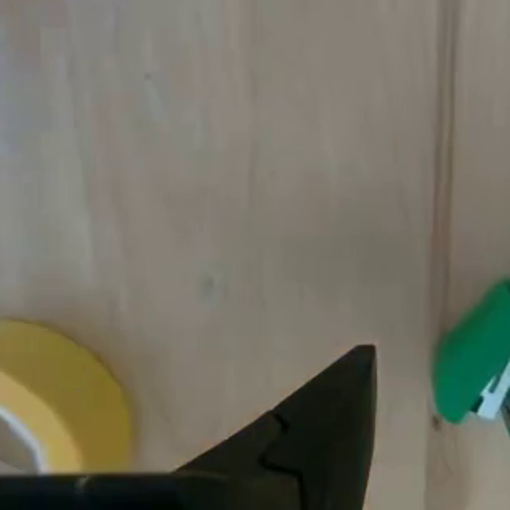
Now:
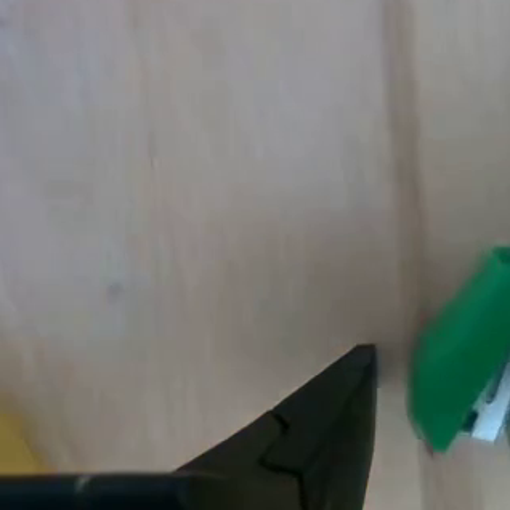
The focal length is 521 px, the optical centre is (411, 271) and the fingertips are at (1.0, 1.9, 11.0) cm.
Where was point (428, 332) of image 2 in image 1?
[447, 335]
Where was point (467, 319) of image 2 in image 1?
[483, 329]
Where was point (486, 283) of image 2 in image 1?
[498, 308]
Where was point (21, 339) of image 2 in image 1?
[127, 314]
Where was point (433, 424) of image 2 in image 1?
[447, 405]
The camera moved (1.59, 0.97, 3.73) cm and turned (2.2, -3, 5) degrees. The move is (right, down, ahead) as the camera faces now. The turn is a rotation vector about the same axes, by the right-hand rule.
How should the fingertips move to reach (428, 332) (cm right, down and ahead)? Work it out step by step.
Match in image 1: (447, 335)
Lens distortion: small
With the camera's turn undone = (447, 335) rotated by (-2.2, 3, -5) degrees = (481, 351)
Parallax in x = 481 - 428 = 53 px
Pixels from centre = 481 - 411 = 70 px
Depth = (focal length * move right - pixels from centre * move ahead) / parallax = (521 * 1.59 - 70 * 3.73) / 53 = (828.39 - 261.1) / 53 = 567.29 / 53 = 10.7 cm
Right of the camera = (x - centre x) * depth / focal length = (428 - 411) * 10.7 / 521 = 0.3 cm
Down from the camera = (y - centre y) * depth / focal length = (332 - 271) * 10.7 / 521 = 1.3 cm
From the fingertips = (right, down, depth) - fingertips = (0.3, 1.3, 10.7) - (1.0, 1.9, 11.0) = (-0.7, -0.6, -0.3) cm
Between the fingers? yes
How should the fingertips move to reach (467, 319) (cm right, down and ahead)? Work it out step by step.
Match in image 1: (483, 329)
Lens distortion: small
With the camera's turn undone = (483, 329) rotated by (-2.2, 3, -5) degrees = (517, 342)
Parallax in x = 517 - 467 = 50 px
Pixels from centre = 517 - 411 = 106 px
Depth = (focal length * move right - pixels from centre * move ahead) / parallax = (521 * 1.59 - 106 * 3.73) / 50 = (828.39 - 395.38) / 50 = 433.01 / 50 = 8.7 cm
Right of the camera = (x - centre x) * depth / focal length = (467 - 411) * 8.7 / 521 = 0.9 cm
Down from the camera = (y - centre y) * depth / focal length = (319 - 271) * 8.7 / 521 = 0.8 cm
From the fingertips = (right, down, depth) - fingertips = (0.9, 0.8, 8.7) - (1.0, 1.9, 11.0) = (-0.1, -1.1, -2.3) cm
Between the fingers? no
